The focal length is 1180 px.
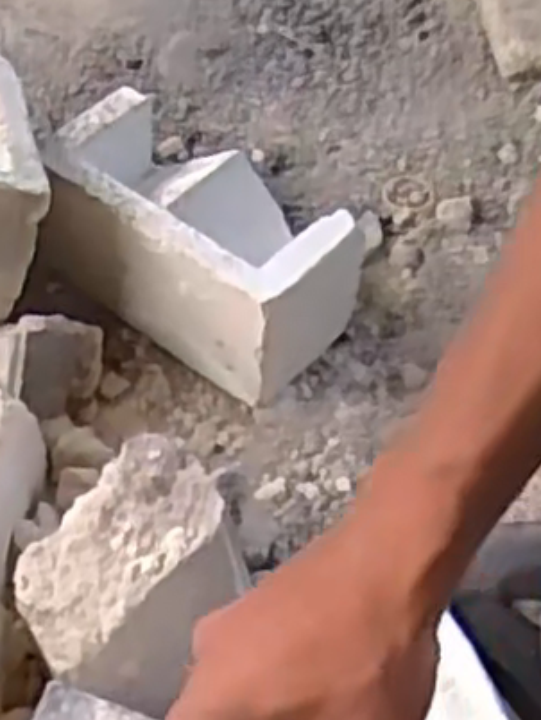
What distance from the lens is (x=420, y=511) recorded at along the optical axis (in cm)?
41.6

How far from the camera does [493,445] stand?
40.6 centimetres

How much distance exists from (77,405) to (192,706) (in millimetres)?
326

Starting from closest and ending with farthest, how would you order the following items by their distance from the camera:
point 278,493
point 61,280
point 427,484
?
point 427,484 → point 278,493 → point 61,280

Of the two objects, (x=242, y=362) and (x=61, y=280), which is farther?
(x=61, y=280)

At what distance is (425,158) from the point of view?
869 mm

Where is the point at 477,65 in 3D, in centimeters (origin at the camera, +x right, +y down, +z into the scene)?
(16.3, -23.3, 92.5)

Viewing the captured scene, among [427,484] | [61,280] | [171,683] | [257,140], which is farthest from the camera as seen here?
[257,140]

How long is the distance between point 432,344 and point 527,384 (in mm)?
390

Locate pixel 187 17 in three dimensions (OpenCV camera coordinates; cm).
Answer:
(-7.0, -28.8, 96.8)

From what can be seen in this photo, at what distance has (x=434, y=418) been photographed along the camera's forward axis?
16.42 inches

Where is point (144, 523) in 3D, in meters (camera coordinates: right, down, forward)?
(-0.063, 0.080, 0.594)

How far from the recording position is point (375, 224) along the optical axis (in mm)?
819

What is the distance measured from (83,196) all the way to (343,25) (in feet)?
1.216

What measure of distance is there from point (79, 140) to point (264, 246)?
0.140 m

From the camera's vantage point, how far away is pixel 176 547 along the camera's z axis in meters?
0.586

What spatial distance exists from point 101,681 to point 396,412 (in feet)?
0.857

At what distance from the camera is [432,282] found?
80.8 cm

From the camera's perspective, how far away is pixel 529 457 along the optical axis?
419mm

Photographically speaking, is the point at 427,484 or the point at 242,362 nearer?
the point at 427,484

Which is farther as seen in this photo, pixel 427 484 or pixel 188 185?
pixel 188 185

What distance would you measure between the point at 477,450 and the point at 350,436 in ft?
1.095

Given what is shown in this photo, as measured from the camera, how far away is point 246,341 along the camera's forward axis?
703 millimetres
